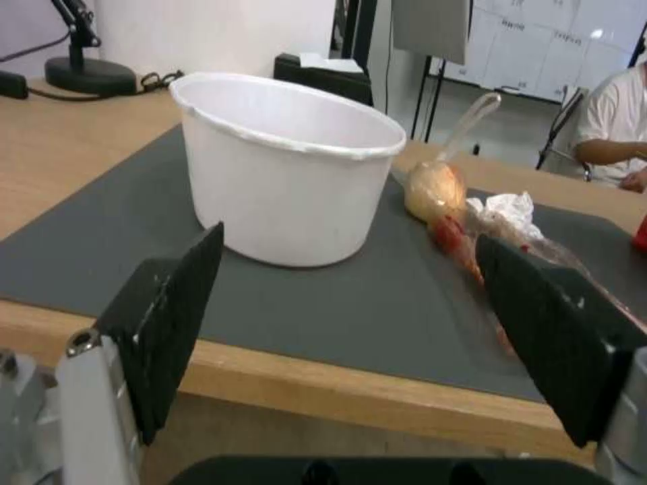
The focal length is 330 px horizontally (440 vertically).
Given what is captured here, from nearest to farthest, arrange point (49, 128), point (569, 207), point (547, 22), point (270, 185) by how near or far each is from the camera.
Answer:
point (270, 185) < point (49, 128) < point (569, 207) < point (547, 22)

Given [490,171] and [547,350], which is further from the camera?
[490,171]

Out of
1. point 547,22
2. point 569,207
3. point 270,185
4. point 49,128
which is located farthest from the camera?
point 547,22

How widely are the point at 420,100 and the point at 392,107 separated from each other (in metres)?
0.29

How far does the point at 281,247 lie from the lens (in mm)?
290

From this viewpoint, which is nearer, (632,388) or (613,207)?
(632,388)

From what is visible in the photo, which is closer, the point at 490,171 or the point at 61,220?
the point at 61,220

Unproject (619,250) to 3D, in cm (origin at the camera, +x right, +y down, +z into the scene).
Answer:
(44.1, 0.9, 48.1)

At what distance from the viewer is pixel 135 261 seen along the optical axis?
271mm

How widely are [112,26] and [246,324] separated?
2.891 feet

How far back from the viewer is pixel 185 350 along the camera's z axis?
9.7cm

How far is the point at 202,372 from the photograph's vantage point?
221 mm

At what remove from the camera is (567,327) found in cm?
7.9

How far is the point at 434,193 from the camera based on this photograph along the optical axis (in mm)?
412

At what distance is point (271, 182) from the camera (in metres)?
0.26

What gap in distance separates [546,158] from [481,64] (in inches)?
36.02

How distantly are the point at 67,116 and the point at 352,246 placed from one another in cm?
45.6

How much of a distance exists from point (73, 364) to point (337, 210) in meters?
0.23

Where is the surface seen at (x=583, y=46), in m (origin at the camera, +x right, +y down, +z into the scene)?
(2.143, -1.211, 2.658)

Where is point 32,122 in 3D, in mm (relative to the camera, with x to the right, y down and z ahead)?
(-390, -120, 432)

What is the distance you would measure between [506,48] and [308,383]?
10.133 ft

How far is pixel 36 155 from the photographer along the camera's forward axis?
1.209 feet

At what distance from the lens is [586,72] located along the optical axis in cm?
272.4
